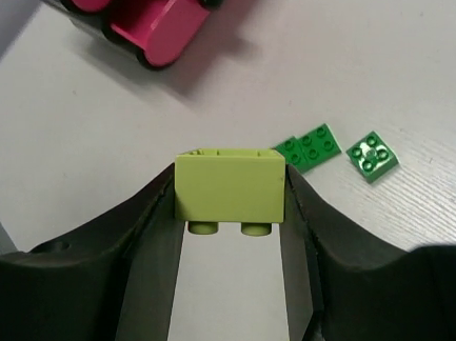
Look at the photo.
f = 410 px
**Is the small green brick at (371, 155) neither right of the centre nor in the exact middle of the photo?**
No

**If the yellow-green lego at (223, 184) and the small green brick at (371, 155) traded places in a tray, with the yellow-green lego at (223, 184) moving to where the small green brick at (371, 155) is, which way in the image would the yellow-green lego at (223, 184) move, right or left?**
Right

